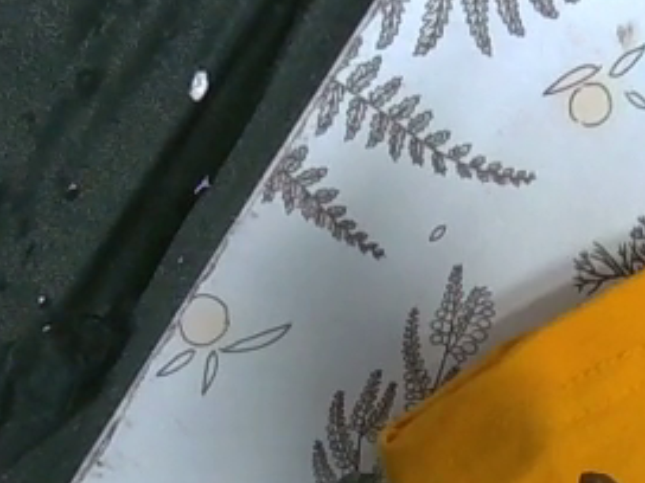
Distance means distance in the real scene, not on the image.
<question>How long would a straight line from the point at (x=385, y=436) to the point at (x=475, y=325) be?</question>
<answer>0.025 m</answer>
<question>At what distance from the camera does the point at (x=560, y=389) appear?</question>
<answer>0.150 m</answer>
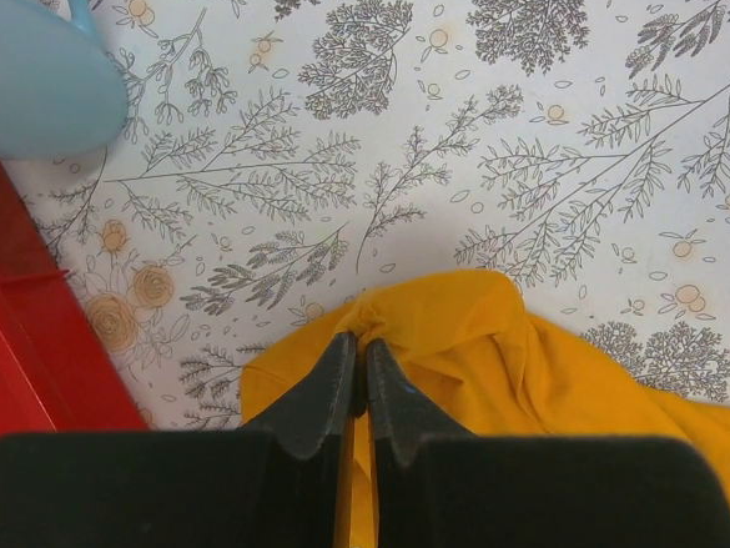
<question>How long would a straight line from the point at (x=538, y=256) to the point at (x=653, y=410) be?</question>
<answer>0.098 m</answer>
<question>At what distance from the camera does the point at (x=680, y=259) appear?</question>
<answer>0.253 m</answer>
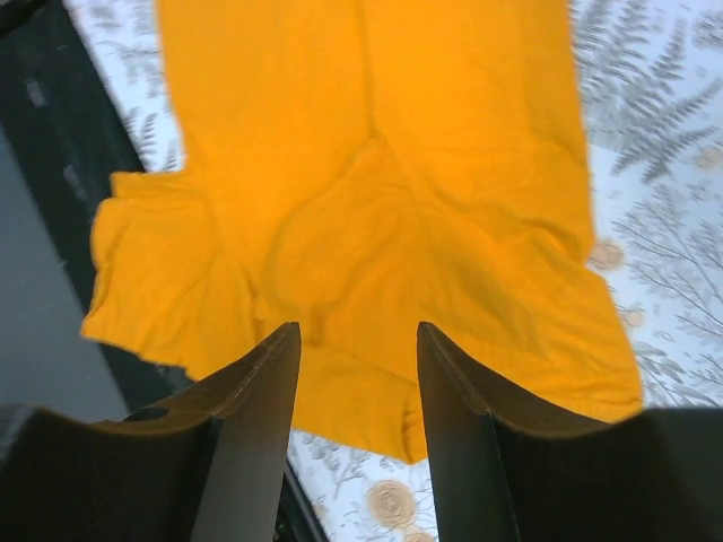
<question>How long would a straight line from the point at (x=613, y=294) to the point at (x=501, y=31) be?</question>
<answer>0.187 m</answer>
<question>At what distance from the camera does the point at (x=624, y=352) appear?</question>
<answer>0.274 m</answer>
